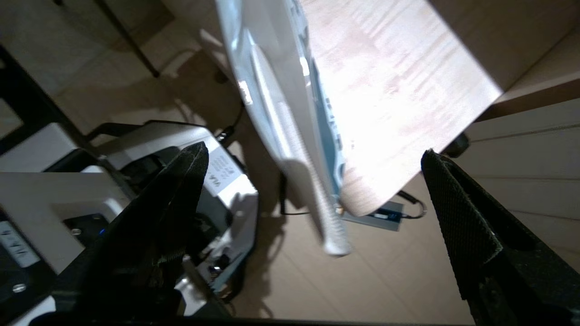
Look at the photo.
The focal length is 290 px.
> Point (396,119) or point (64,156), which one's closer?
point (396,119)
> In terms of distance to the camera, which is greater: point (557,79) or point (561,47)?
point (561,47)
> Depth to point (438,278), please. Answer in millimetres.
1095 millimetres
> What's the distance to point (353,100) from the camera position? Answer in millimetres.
307 millimetres
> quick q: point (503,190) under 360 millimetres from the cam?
no
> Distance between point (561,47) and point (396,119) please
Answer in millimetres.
199 millimetres
